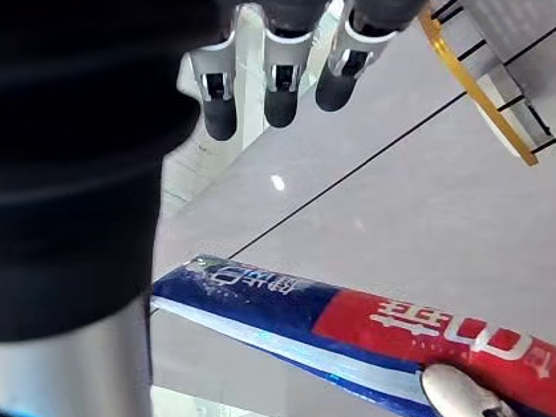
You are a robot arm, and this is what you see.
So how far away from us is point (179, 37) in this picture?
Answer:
about 6.3 cm
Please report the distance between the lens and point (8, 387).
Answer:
about 6.1 cm
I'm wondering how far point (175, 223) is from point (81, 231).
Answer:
about 88.1 cm
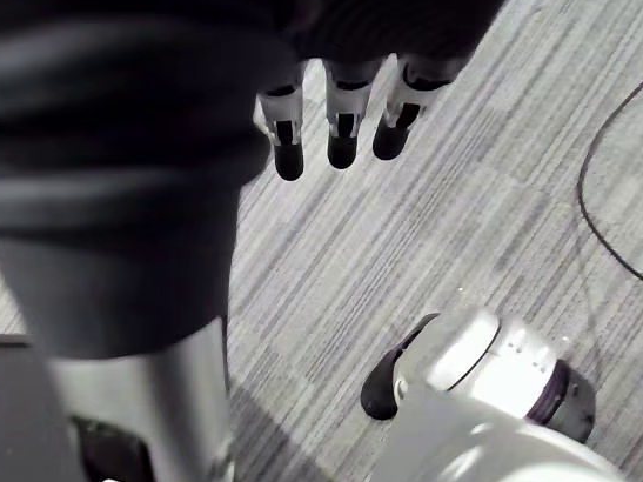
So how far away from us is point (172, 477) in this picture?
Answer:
about 6.7 cm
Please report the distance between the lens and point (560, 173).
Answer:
about 60.5 cm
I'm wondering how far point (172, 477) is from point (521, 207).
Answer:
about 65.1 cm
